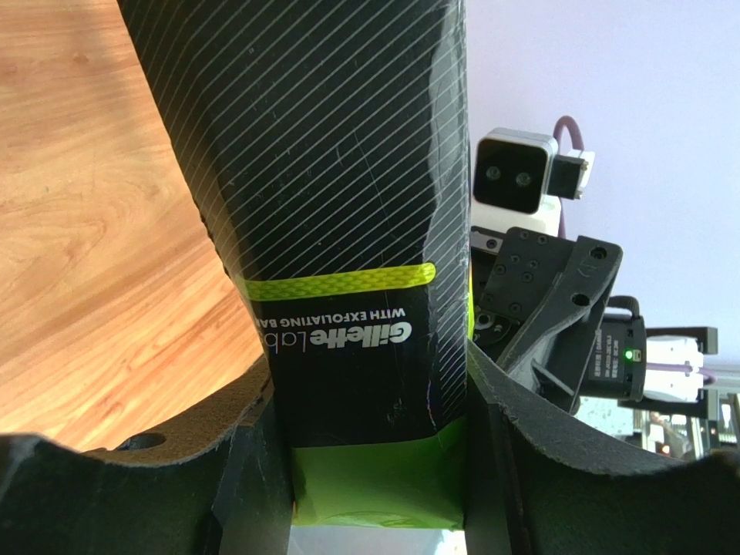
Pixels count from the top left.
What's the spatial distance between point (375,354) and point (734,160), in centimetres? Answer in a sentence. The real-world distance between point (375,354) and point (734,160) is approximately 68.3 cm.
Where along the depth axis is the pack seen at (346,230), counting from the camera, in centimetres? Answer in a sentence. In camera coordinates, the pack seen at (346,230) has a depth of 7.9 cm.
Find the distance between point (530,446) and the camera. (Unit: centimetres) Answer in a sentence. Point (530,446) lies at roughly 7.0 cm from the camera.
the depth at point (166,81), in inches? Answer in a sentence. In camera coordinates, point (166,81) has a depth of 2.8 in.
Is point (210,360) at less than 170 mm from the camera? Nope.
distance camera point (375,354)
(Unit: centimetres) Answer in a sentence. Point (375,354) has a depth from the camera of 8.9 cm.
